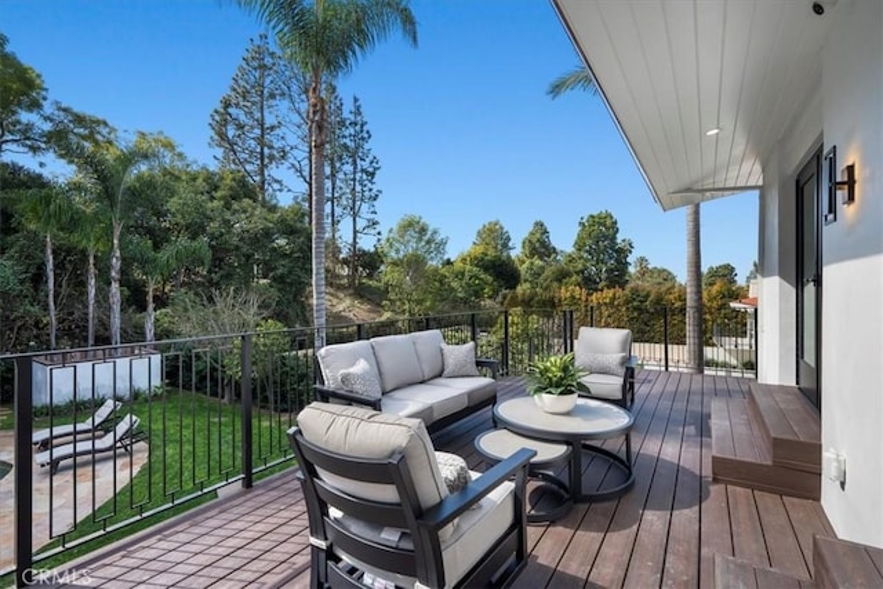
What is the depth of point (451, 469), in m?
1.68
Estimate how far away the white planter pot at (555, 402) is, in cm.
313.9
